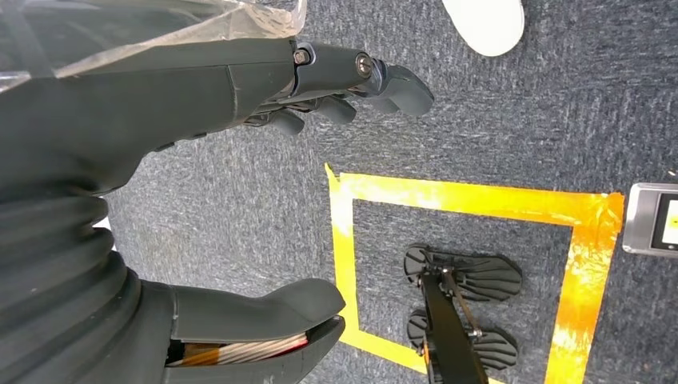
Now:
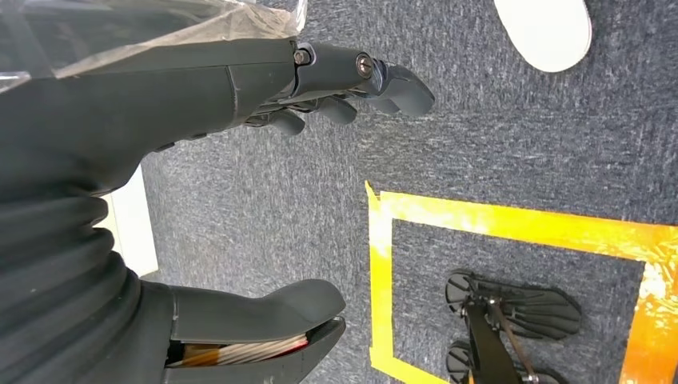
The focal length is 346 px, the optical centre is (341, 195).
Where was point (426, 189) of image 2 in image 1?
[383, 169]
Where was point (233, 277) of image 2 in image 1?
[199, 265]
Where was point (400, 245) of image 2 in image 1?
[360, 223]
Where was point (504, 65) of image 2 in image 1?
[450, 49]
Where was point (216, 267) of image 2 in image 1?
[180, 256]
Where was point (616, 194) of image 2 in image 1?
[549, 167]
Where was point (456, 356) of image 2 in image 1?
[415, 323]
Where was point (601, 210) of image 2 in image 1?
[537, 182]
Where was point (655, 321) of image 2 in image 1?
[581, 277]
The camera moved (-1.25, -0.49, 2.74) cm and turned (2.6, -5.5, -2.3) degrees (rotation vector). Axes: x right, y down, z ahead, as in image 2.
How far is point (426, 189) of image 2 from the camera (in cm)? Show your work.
In image 1: (383, 169)
Lens distortion: small
Corrected for the turn = (383, 169) rotated by (-2.6, 5.5, 2.3) degrees = (418, 187)
Shift in x = 418 − 426 = -8 px, too small to triangulate
Depth ≈ 74.7 cm
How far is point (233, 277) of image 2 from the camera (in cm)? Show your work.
In image 1: (199, 265)
Lens distortion: small
Corrected for the turn = (199, 265) rotated by (-2.6, 5.5, 2.3) degrees = (232, 274)
Shift in y = 274 − 277 = -3 px, too small to triangulate
Depth ≈ 133.3 cm
